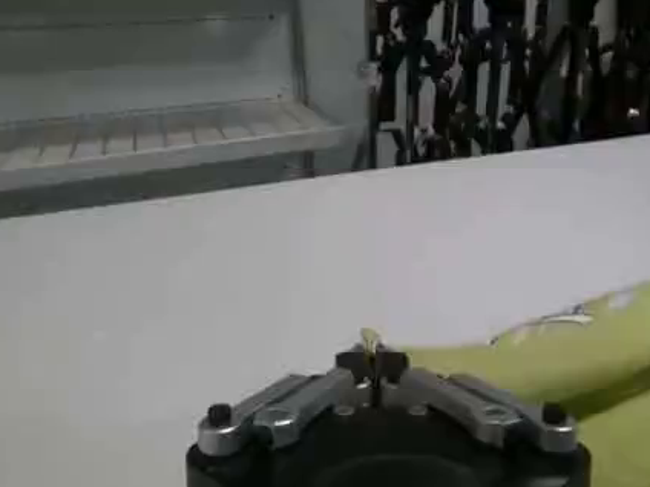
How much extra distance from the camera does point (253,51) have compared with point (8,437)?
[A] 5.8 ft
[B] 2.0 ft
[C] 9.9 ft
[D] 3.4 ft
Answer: D
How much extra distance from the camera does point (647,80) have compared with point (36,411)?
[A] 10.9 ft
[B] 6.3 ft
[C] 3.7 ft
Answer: C
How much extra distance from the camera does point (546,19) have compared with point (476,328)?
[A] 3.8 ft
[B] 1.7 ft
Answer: A
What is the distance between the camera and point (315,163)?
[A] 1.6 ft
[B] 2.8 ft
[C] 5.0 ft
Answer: C
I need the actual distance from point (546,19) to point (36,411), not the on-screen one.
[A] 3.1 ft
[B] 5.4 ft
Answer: B
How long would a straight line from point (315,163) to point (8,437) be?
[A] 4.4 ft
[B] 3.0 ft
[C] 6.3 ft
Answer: A
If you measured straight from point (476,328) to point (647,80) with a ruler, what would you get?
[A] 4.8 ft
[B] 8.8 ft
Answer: A
